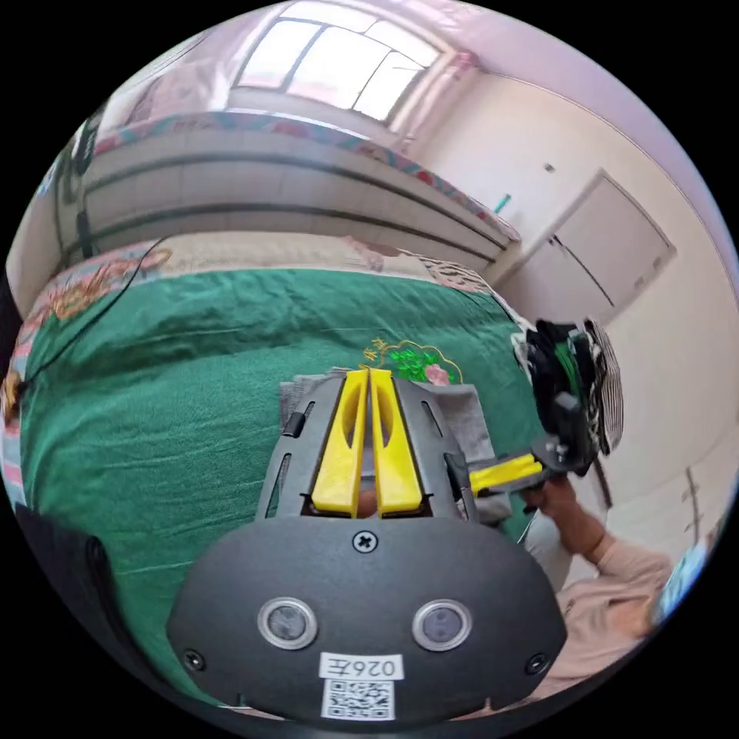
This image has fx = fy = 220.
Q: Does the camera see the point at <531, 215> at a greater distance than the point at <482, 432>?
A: yes
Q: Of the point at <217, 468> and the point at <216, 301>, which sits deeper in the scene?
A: point at <216, 301>
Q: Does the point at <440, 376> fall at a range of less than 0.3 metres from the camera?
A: no
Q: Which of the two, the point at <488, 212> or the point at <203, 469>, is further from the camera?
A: point at <488, 212>
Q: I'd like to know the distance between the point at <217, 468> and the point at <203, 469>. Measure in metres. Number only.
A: 0.020
